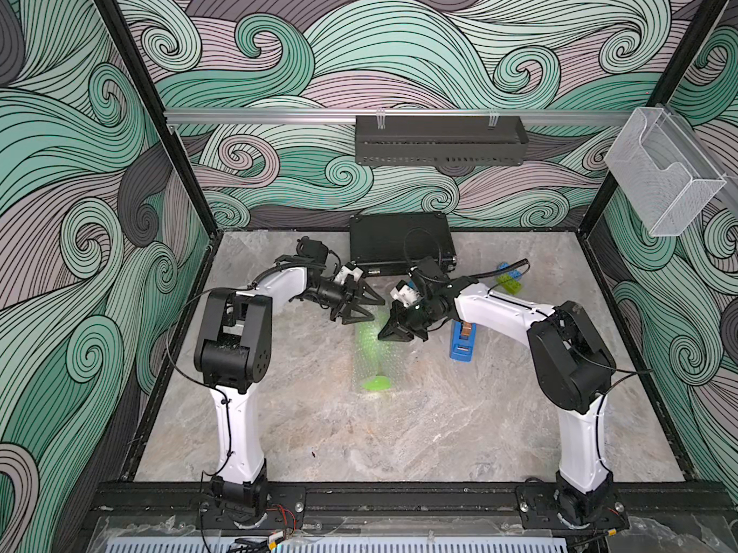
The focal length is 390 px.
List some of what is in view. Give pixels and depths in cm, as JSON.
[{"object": "black case", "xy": [402, 249], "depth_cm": 81.8}]
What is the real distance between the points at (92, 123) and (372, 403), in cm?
81.3
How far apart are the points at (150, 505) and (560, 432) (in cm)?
77.2
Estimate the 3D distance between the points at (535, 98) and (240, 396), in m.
0.923
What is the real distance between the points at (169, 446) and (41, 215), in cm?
51.3
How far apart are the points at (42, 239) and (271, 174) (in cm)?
58.0
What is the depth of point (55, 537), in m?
0.675
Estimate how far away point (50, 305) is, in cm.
67.4
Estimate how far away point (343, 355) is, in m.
0.962
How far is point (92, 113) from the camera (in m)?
0.768
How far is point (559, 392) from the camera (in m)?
0.542
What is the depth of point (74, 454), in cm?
71.7
